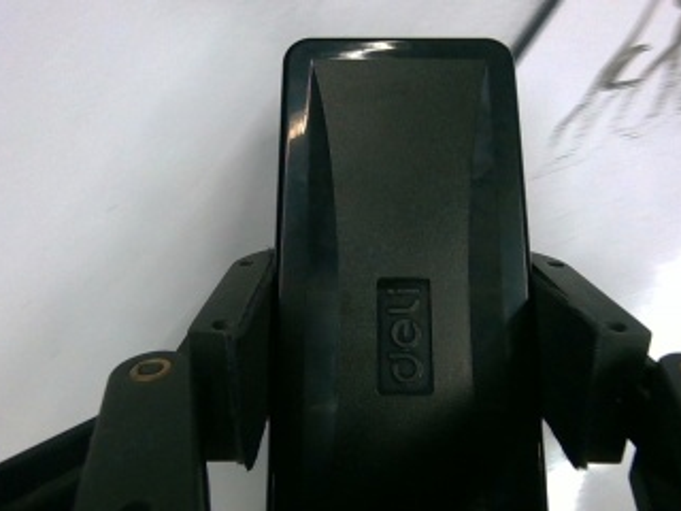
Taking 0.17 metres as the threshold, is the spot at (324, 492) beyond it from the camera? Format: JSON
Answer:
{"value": false}
